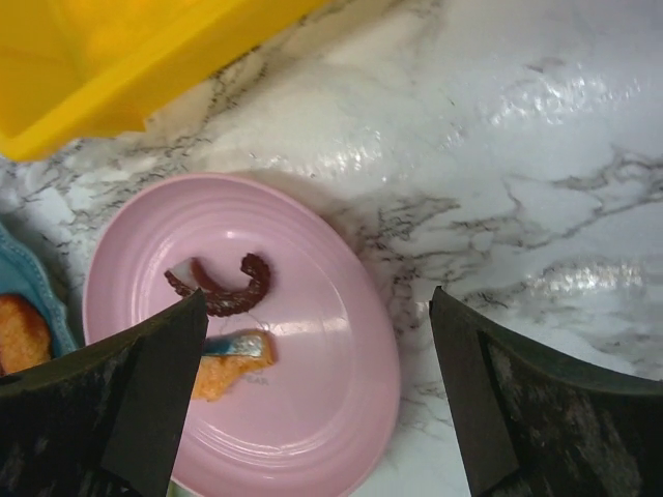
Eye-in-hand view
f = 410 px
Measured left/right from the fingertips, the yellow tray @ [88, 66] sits 14.3 cm to the left.
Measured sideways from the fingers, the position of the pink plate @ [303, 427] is 1.3 cm to the left.
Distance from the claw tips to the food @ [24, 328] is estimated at 25.2 cm.
